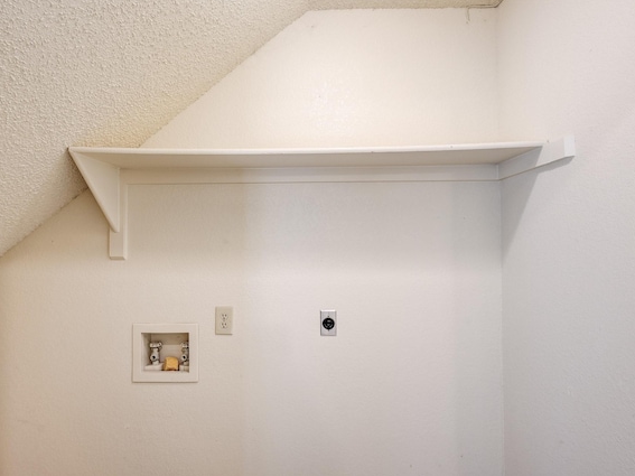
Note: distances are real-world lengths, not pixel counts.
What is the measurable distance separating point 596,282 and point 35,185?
5.02 ft

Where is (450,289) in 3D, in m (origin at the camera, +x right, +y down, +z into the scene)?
(0.47, 0.18, 1.32)

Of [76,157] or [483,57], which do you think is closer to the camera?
[76,157]

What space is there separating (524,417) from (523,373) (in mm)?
137

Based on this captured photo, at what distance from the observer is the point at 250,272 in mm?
1307

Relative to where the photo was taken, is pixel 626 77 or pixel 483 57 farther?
pixel 483 57

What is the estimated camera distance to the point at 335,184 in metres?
1.32

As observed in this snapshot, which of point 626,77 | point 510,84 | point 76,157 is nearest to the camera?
point 626,77

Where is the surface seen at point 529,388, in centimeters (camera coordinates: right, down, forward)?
(65, 46, 117)

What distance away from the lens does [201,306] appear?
130cm

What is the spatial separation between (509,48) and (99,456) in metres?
2.00

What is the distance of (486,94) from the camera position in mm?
1342

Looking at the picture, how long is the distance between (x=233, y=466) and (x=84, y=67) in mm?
1318

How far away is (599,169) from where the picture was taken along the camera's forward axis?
89cm

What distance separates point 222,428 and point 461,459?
850 mm

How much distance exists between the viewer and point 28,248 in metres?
1.27

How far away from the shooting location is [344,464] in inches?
51.5

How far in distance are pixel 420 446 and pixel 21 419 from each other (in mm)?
1415

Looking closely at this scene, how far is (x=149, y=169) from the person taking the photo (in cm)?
127

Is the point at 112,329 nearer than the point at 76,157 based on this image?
No

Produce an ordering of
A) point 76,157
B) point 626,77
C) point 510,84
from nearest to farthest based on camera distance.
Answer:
point 626,77, point 76,157, point 510,84

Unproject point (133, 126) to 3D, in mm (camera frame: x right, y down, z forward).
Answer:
(-604, -368, 1183)

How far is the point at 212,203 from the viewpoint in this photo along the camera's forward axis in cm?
130
